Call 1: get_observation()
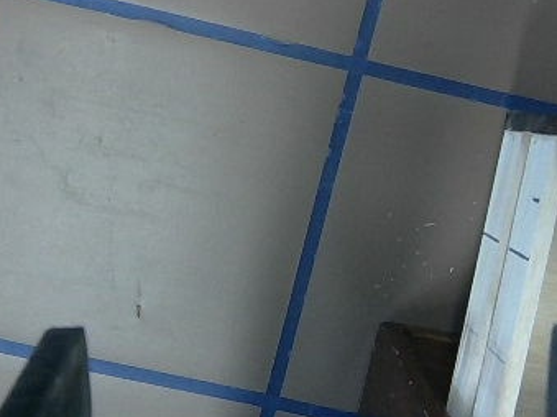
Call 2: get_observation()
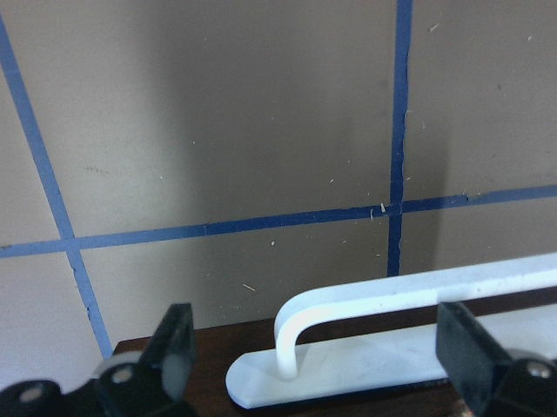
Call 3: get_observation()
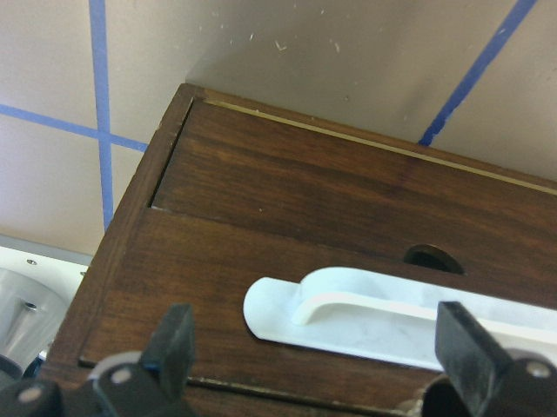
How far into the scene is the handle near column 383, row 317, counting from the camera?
I'd say 187 millimeters.
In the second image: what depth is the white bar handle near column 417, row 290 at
I'd say 155 millimeters.
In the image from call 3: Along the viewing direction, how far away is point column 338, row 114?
That's 294 millimeters.
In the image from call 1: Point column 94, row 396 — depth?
That's 530 millimeters.
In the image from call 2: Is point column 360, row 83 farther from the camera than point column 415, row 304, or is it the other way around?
Point column 360, row 83 is further.
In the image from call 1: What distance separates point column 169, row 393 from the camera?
The depth is 531 millimeters.
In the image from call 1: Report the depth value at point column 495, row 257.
387 millimeters, roughly.
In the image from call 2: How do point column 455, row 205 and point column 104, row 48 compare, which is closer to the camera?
Closer: point column 104, row 48
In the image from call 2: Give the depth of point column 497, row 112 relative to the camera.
278 millimeters, roughly.
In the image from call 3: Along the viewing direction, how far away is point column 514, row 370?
Close to 97 millimeters.
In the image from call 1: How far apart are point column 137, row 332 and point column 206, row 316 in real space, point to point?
It comes to 47 millimeters.
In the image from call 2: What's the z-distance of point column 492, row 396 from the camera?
Estimated at 81 millimeters.
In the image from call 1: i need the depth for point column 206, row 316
Somewhere near 521 millimeters.
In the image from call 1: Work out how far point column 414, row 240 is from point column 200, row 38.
Best guess: 193 millimeters.
